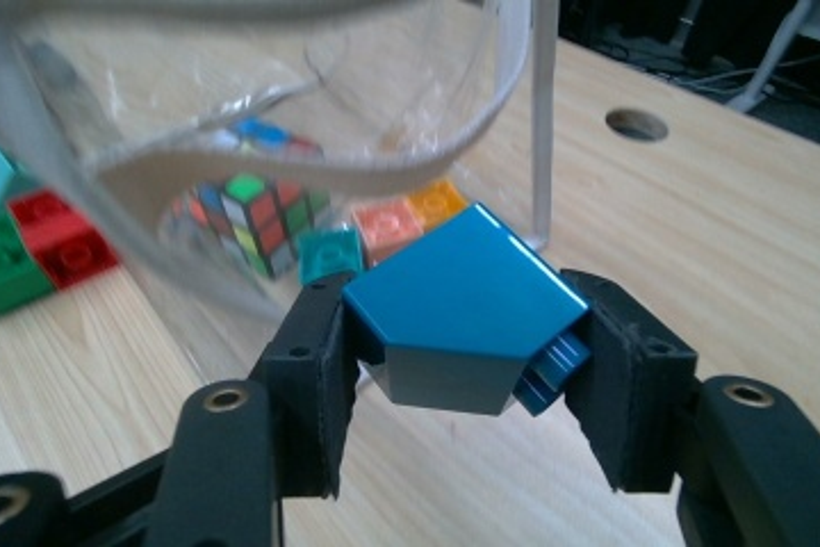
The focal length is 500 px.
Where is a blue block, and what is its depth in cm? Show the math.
Location: (463, 301)
Opposite edges: (391, 258), (517, 377)
Size in pixels = sqrt((517 - 391)**2 + (377 - 258)**2) = 173 px
True size ~ 3.1 cm
Distance = focal length * true size / size in pixels = 500 * 3.1 / 173 = 9.0 cm
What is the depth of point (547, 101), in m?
0.24
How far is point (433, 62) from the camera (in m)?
0.45
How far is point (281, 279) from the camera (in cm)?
27.3
